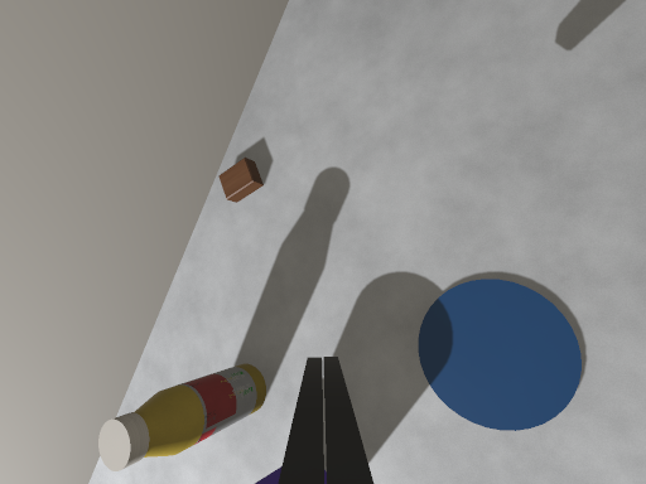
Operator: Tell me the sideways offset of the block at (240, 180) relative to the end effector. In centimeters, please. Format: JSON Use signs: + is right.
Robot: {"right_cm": -7.7}
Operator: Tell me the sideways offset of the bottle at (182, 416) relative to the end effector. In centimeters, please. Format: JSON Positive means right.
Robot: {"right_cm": -9.5}
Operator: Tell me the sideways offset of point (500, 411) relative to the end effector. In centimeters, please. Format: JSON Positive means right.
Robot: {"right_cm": 12.1}
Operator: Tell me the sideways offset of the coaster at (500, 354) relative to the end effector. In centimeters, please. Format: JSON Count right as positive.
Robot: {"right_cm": 12.3}
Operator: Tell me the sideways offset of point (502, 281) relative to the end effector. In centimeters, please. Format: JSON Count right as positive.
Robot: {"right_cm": 12.6}
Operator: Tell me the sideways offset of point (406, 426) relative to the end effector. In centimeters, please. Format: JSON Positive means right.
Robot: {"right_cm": 6.5}
